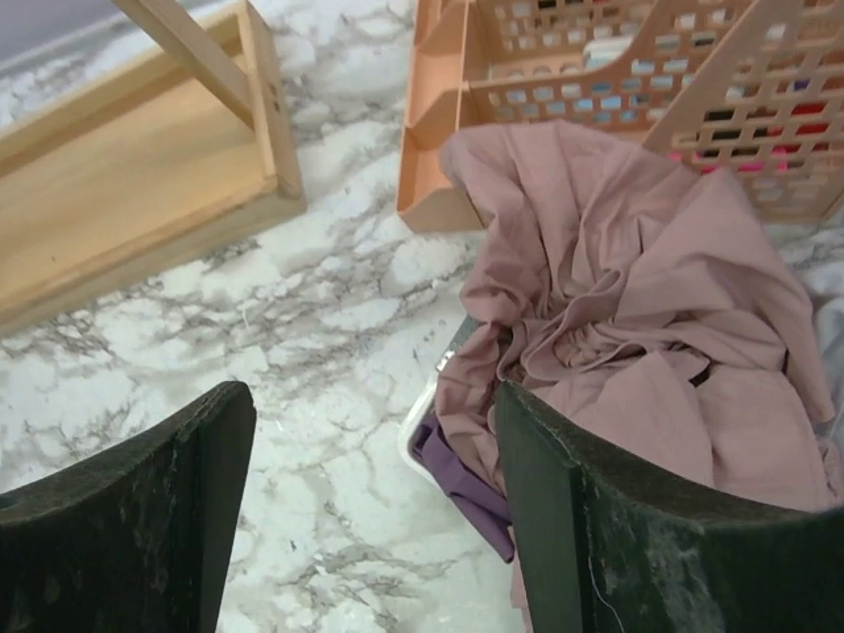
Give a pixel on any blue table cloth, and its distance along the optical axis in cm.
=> I can't spot any blue table cloth.
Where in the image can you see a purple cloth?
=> (x=464, y=483)
